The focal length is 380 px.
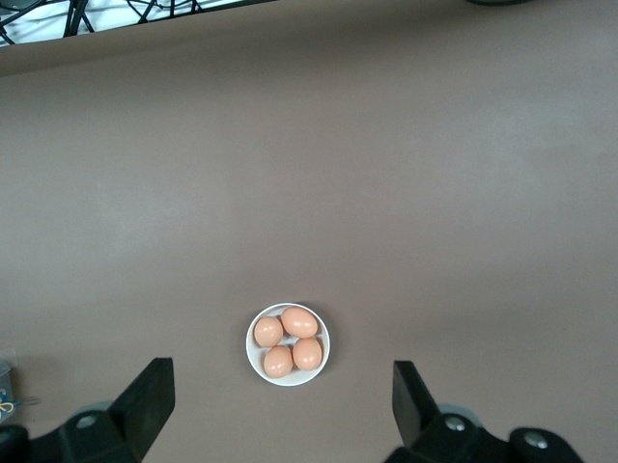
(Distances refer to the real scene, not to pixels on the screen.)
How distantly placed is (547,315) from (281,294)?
1.353 feet

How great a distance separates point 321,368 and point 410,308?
166mm

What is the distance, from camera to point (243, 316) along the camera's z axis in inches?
22.75

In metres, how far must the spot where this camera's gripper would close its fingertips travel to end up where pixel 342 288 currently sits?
0.417

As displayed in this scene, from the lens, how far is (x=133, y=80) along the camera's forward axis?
57.6cm

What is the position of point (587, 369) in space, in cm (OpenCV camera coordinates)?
(42.8, 21.2, 57.3)

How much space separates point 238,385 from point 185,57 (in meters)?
0.516

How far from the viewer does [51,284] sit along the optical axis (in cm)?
58.1

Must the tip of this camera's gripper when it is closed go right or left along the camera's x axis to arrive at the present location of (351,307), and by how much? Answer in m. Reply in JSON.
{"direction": "right", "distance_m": 0.072}

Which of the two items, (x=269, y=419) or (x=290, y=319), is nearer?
(x=290, y=319)

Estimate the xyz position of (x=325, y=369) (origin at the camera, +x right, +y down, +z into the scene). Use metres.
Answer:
(0.022, 0.212, 0.578)

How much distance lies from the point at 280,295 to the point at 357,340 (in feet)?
0.451

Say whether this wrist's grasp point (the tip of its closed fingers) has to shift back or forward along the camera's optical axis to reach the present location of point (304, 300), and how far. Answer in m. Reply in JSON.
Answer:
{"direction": "forward", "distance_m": 0.413}

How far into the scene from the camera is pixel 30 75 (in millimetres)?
578

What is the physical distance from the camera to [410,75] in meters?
0.570

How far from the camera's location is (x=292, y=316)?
1.773ft

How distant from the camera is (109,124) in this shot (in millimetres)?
577

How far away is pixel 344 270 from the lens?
1.889 ft

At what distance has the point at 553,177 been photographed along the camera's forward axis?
0.570 metres

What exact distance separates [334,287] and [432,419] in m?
0.467

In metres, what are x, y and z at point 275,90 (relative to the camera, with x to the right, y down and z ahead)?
(-0.055, -0.220, 0.573)

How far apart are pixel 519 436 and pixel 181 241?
54.6 cm

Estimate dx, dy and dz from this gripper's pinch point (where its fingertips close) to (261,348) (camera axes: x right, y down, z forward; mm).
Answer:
(-63, 111, 385)

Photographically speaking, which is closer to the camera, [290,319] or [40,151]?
[290,319]
